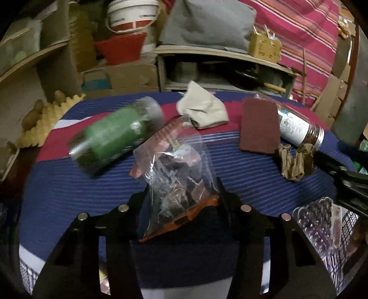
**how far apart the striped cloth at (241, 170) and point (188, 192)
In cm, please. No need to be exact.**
10

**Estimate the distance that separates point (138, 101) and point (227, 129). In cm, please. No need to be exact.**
14

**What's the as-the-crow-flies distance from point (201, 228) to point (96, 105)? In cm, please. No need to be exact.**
29

